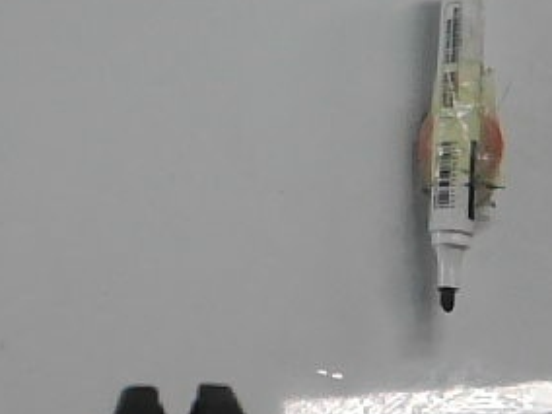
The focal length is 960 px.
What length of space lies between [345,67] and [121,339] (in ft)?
0.434

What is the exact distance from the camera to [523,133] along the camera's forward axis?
364mm

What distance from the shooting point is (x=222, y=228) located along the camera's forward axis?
0.348 meters

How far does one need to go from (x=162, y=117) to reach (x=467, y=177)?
0.113 m

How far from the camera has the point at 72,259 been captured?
342 millimetres

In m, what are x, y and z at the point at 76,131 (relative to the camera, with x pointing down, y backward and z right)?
(-0.029, -0.355, -0.075)

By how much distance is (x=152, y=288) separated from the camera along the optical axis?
1.117ft

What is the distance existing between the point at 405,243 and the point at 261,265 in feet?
0.170

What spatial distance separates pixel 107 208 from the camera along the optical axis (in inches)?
13.70

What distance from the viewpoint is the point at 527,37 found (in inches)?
14.75

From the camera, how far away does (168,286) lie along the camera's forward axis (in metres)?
0.341

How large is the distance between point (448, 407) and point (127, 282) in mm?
118

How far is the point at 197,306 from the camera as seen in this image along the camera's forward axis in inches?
13.38

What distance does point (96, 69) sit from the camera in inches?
14.29

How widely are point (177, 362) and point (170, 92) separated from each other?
0.335ft

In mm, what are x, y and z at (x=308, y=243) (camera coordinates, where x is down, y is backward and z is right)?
(13, -348, 11)

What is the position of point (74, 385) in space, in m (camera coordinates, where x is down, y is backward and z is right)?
(0.062, -0.330, -0.070)
